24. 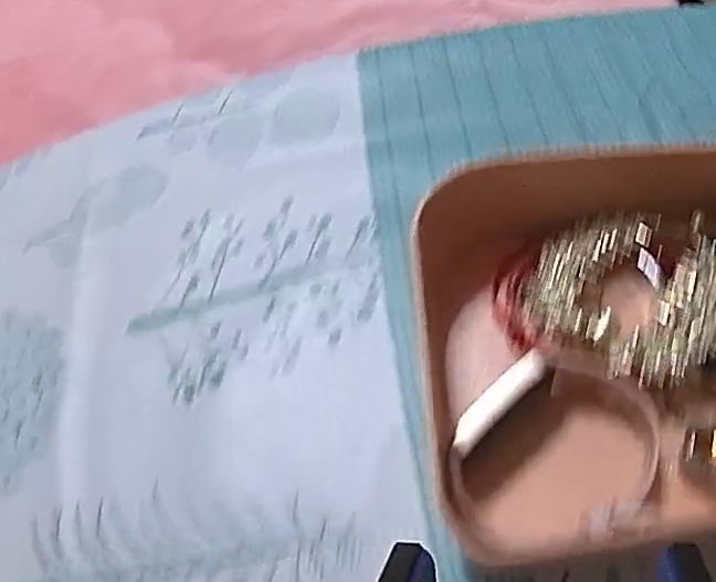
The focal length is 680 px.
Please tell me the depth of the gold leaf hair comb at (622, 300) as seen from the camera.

~22.1 centimeters

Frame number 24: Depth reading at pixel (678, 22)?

~32.2 centimeters

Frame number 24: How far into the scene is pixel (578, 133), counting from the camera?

~28.5 centimeters

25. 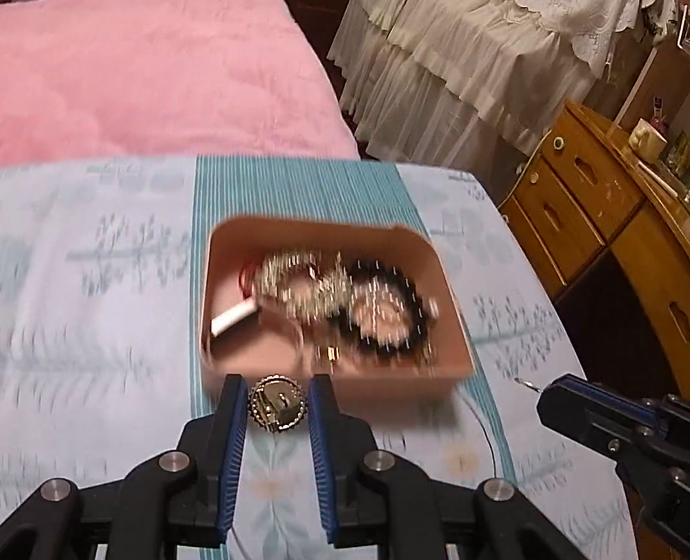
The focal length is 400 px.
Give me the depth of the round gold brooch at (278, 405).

~12.5 centimeters

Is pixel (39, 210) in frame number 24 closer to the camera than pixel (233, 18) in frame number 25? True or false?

True

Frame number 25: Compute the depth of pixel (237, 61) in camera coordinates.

~83.5 centimeters

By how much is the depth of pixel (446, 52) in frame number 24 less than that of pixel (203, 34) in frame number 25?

60.5 centimeters

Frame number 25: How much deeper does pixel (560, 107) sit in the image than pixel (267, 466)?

~72.8 centimeters

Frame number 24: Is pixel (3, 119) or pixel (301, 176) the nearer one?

Pixel (301, 176)

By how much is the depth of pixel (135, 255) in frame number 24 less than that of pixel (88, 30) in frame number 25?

56.1 centimeters

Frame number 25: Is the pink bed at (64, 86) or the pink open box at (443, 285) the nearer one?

The pink open box

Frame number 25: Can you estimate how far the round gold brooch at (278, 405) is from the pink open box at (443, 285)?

~20.2 centimeters

